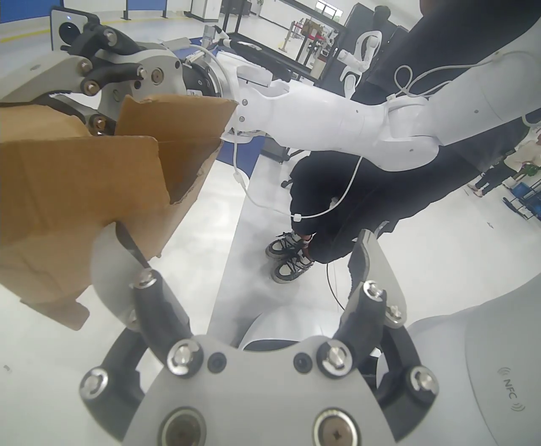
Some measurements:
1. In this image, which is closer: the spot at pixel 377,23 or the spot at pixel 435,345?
the spot at pixel 435,345
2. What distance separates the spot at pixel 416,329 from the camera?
around 29.6 cm
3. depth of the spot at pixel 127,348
around 7.1 cm
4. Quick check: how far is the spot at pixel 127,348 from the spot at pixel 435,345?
around 34.0 cm
